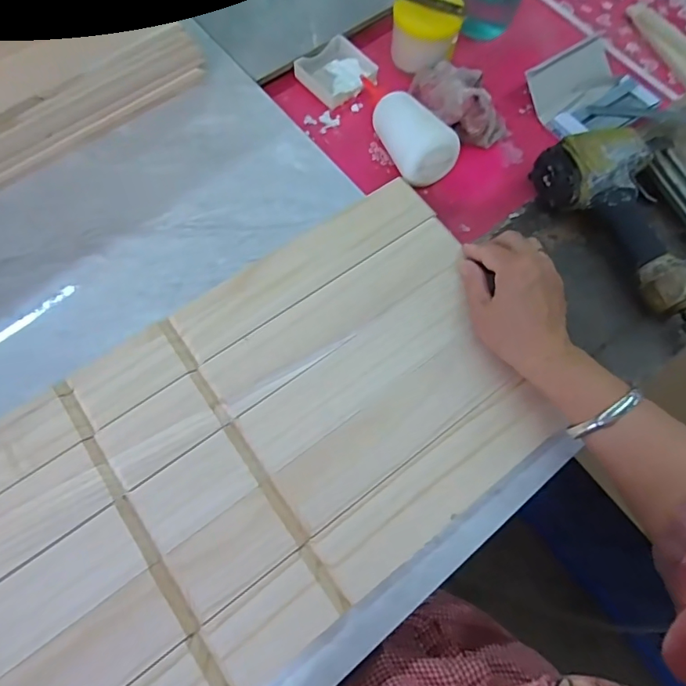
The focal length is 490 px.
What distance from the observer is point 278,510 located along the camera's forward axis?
39.1 cm

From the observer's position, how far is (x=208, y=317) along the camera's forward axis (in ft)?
1.470

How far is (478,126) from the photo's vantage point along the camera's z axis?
0.538m

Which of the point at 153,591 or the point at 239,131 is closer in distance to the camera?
the point at 153,591

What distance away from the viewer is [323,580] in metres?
0.373

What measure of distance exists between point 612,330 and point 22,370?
54.4cm

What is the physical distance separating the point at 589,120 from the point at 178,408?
54.0 centimetres

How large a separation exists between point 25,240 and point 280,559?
392mm

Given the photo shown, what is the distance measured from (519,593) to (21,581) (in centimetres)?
89.6

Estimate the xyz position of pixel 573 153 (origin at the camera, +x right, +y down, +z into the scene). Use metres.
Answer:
(0.223, -0.184, 0.473)

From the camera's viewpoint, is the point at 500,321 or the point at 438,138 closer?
the point at 500,321

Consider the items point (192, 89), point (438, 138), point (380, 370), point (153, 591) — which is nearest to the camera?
point (153, 591)

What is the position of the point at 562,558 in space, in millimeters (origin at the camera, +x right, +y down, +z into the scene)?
(429, 422, 955)

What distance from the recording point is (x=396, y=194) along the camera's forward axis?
19.39 inches

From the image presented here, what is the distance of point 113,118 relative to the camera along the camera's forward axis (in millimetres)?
518

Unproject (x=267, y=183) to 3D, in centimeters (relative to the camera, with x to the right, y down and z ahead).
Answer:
(-7.8, -16.5, 50.7)

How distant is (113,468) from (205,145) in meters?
0.338

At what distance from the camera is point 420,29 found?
54.7cm

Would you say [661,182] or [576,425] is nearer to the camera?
[576,425]

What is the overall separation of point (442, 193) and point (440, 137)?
2.35 inches

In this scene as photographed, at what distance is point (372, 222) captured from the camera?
477 mm

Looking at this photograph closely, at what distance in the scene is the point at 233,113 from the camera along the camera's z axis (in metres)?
0.535

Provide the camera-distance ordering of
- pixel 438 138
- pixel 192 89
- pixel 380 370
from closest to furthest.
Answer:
pixel 380 370
pixel 438 138
pixel 192 89
